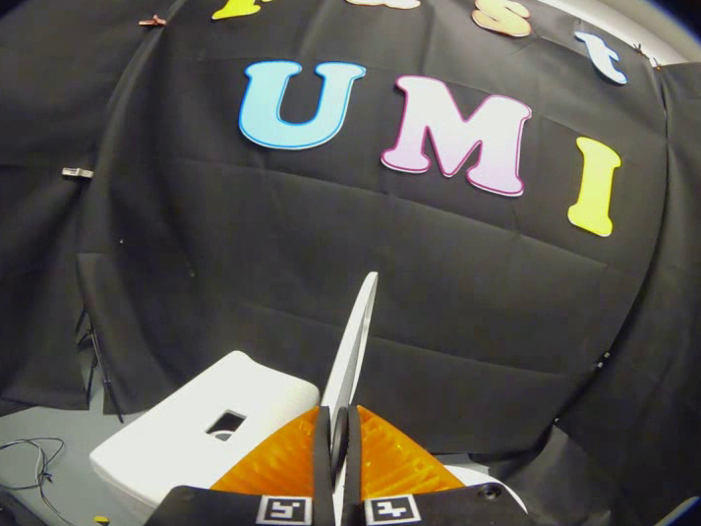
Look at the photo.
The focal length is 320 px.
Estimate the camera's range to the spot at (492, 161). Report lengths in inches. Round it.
28 inches
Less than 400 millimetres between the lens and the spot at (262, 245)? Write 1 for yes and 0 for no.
0
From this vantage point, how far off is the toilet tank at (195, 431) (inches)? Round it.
13 inches
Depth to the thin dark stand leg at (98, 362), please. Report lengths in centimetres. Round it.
93 centimetres
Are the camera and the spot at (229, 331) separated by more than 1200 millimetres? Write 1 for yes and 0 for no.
0
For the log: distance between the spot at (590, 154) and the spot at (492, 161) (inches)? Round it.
13 inches
